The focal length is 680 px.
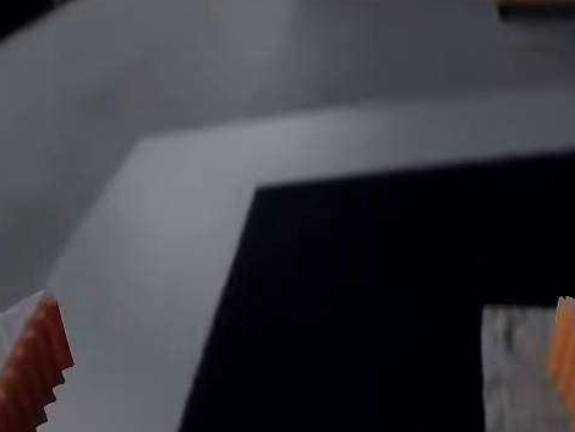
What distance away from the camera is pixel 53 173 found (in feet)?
10.391

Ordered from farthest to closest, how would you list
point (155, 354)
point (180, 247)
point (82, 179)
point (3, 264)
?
point (82, 179) → point (3, 264) → point (180, 247) → point (155, 354)

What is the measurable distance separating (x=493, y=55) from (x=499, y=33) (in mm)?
366

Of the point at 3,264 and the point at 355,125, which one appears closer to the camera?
the point at 355,125

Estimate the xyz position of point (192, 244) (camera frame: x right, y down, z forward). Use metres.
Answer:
(-0.111, 0.033, 0.784)

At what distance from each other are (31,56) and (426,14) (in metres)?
3.445

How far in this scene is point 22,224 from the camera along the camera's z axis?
2.766m

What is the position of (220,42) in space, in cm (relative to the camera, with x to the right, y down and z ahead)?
(-45.3, -116.3, 440.5)

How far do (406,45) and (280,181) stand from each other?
299.4cm

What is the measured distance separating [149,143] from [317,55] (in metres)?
2.853

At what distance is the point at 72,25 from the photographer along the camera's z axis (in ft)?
19.958

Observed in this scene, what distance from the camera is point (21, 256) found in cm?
254.1

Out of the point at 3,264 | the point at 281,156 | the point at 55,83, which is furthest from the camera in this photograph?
the point at 55,83

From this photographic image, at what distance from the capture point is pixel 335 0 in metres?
4.783

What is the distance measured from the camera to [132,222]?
33.99 inches

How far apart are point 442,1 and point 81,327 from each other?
4.174 meters

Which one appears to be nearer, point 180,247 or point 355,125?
point 180,247

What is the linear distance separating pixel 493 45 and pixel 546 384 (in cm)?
328.2

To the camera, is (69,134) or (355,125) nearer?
(355,125)

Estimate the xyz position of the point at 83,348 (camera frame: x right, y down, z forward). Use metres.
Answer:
(-0.208, 0.135, 0.648)

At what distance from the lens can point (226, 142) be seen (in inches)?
40.12

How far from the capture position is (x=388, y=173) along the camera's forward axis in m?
0.815

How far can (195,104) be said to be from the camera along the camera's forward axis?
3.511 metres
